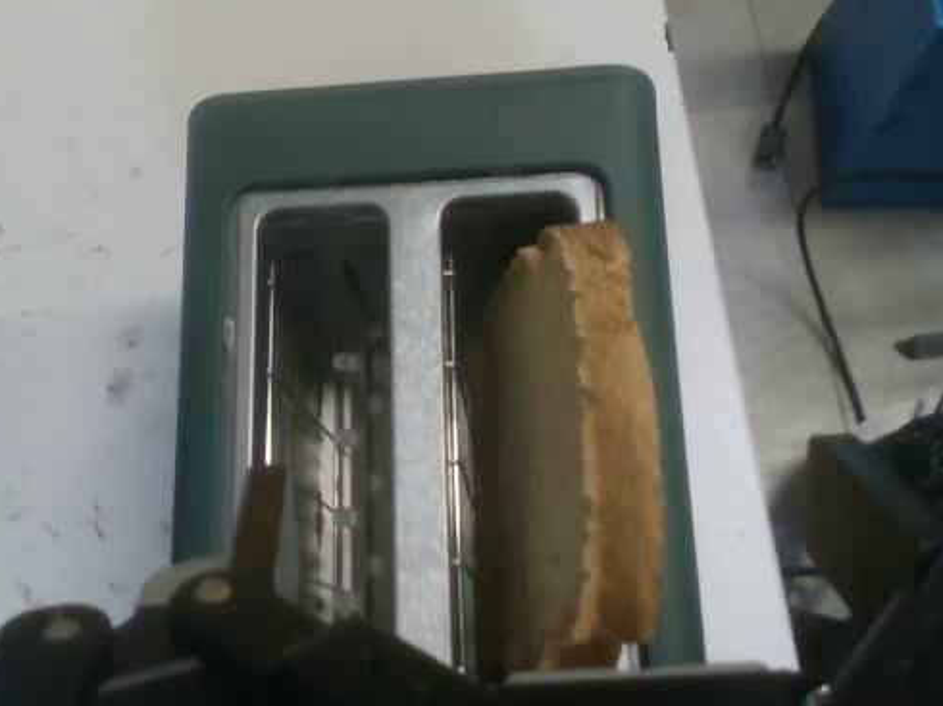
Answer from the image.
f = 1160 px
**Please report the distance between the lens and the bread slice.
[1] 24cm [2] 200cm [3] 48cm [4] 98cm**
1

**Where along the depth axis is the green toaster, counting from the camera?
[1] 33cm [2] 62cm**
1

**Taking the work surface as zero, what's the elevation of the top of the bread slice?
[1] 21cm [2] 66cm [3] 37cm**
1

